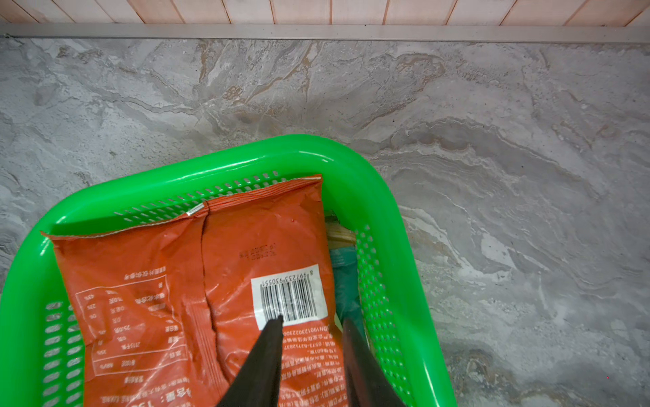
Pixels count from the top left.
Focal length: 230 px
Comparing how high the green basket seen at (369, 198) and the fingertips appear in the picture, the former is higher.
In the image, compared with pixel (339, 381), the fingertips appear higher.
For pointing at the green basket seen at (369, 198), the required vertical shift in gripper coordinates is up.
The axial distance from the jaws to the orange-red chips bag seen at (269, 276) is 5.4 cm.
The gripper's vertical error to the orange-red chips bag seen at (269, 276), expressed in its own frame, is 2.3 cm down.
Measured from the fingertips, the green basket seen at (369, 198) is 8.4 cm away.
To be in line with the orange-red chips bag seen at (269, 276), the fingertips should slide 3.0 cm left.
